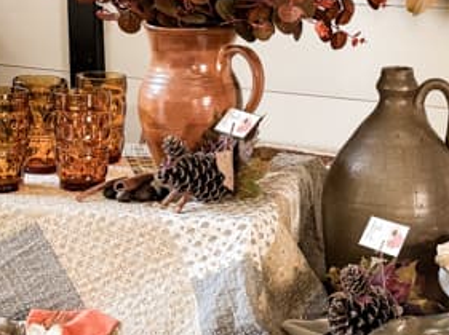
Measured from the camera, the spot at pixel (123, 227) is 1.75 metres away.
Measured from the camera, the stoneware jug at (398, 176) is 1.76 metres away.
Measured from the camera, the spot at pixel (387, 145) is 1.77 metres away.
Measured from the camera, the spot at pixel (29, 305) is 1.83 metres away.
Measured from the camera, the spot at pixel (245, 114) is 1.83 metres away.
